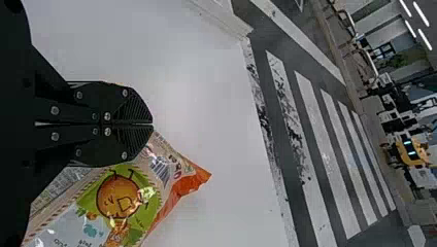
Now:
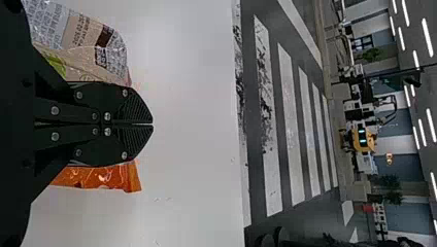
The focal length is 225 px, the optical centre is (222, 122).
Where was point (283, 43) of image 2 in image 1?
[300, 70]
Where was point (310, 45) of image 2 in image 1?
[327, 65]
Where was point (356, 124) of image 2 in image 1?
[398, 135]
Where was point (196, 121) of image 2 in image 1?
[228, 179]
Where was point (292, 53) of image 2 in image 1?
[310, 76]
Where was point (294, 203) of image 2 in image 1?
[349, 236]
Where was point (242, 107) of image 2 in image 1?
[271, 140]
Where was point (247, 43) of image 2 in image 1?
[264, 78]
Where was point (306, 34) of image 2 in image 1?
[321, 56]
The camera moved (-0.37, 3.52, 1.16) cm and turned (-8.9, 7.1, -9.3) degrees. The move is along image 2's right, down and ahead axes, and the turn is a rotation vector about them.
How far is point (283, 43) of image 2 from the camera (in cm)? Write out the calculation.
In image 1: (300, 70)
Lens distortion: small
With the camera's turn undone = (300, 70) rotated by (8.9, -7.1, 9.3) degrees = (283, 46)
Parallax in y = 46 - 43 = 3 px, too small to triangulate
Estimated depth: about 347.2 cm
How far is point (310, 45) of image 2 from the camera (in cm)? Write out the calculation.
In image 1: (327, 65)
Lens distortion: small
With the camera's turn undone = (327, 65) rotated by (8.9, -7.1, 9.3) degrees = (309, 46)
Parallax in x = 309 - 310 = -1 px, too small to triangulate
Estimated depth: about 513.1 cm
